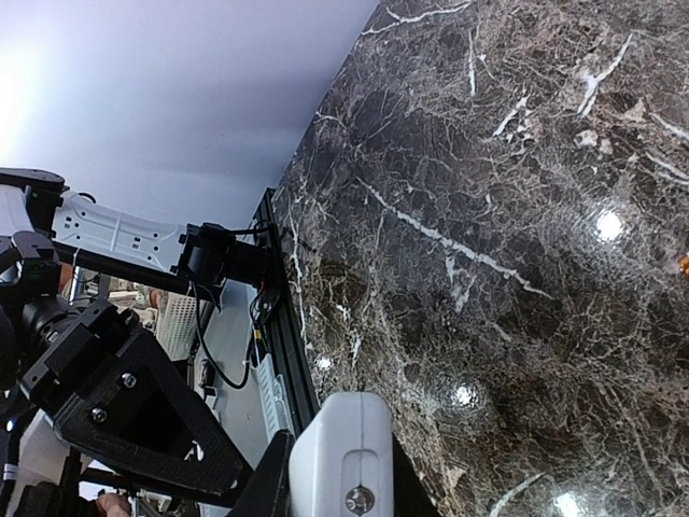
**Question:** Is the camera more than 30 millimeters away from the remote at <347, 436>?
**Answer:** yes

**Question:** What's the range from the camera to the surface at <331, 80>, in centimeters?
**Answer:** 61 centimeters

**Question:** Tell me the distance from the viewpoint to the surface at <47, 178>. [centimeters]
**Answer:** 39 centimeters

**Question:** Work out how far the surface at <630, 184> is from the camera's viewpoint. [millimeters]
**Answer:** 149 millimeters

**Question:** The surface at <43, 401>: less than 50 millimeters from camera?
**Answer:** no

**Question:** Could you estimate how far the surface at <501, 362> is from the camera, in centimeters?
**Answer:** 20 centimeters

